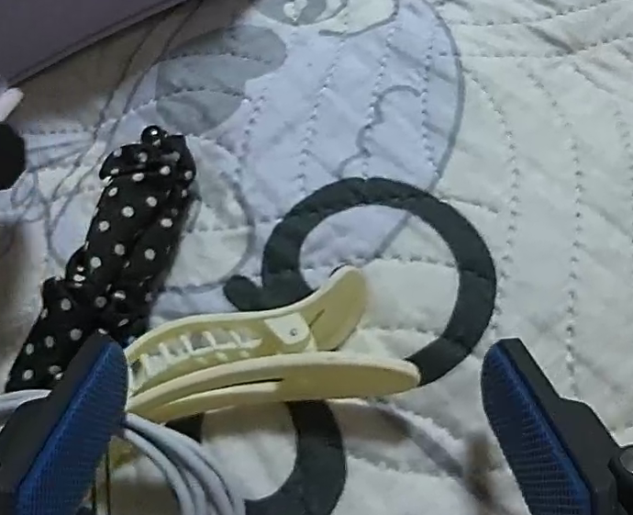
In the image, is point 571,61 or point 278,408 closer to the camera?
point 278,408

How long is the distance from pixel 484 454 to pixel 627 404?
38mm

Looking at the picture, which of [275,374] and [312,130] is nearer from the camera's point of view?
[275,374]

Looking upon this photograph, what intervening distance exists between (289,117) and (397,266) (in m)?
0.068

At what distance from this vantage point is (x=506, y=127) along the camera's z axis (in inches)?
6.77

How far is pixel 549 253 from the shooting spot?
0.147 metres

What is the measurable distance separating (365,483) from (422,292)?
0.053m

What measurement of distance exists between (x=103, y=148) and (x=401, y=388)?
0.140 metres

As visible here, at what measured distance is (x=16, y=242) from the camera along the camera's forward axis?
0.183 m

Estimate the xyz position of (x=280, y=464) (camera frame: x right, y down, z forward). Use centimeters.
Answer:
(-0.9, 5.1, 13.3)

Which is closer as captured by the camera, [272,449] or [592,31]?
[272,449]

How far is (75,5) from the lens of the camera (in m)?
0.206

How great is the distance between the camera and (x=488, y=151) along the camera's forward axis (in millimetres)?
169

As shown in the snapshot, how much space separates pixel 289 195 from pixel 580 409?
0.112 m

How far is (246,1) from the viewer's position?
0.727 feet

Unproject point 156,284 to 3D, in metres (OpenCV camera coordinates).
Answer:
(-0.048, 0.009, 0.166)

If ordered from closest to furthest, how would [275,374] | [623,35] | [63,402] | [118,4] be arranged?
[63,402] → [275,374] → [623,35] → [118,4]

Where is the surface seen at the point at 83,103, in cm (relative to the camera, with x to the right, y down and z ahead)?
(-9.6, -6.2, 21.4)

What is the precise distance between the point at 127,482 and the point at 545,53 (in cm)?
19.2

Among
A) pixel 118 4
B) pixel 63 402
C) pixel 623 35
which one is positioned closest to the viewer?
pixel 63 402

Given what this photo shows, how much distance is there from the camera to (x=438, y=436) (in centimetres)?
13.2

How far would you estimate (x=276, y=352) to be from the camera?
135 mm

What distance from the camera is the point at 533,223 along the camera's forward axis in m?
0.153
